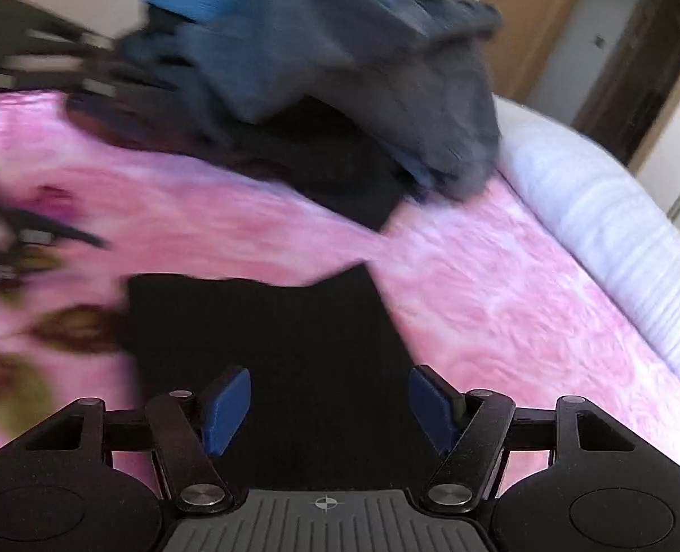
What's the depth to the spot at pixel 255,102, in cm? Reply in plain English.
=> It's 33 cm away.
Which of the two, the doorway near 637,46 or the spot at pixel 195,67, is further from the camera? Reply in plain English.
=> The doorway near 637,46 is more distant.
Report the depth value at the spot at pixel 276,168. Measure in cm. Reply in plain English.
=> Somewhere near 40 cm.
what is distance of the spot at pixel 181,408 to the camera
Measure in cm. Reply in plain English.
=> I'd say 9 cm.
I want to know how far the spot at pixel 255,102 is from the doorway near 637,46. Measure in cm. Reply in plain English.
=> They're about 326 cm apart.
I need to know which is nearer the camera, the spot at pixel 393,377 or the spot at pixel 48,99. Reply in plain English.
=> Looks like the spot at pixel 393,377.
